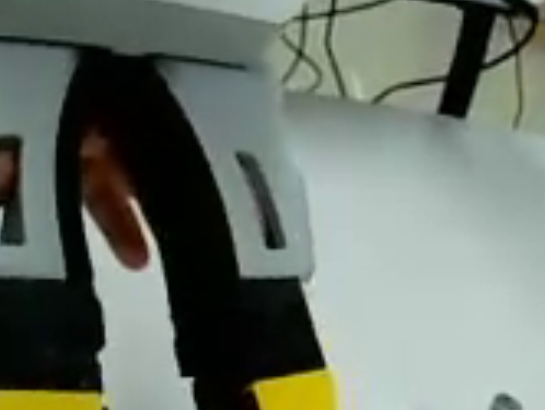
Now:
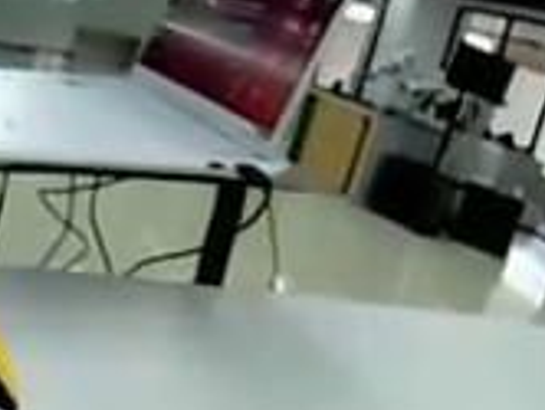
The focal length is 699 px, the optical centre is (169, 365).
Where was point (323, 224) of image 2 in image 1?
[539, 80]
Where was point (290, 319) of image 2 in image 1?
[541, 161]
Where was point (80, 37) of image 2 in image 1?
out of view
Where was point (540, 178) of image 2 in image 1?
out of view
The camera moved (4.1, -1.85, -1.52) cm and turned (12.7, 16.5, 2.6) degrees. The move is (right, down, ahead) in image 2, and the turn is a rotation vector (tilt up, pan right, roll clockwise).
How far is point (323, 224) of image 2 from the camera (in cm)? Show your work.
Match in image 1: (539, 80)
Lens distortion: too large to triangulate
Depth: about 440.5 cm
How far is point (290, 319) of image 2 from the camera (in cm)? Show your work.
Match in image 1: (541, 161)
Lens distortion: too large to triangulate
Depth: about 67.1 cm
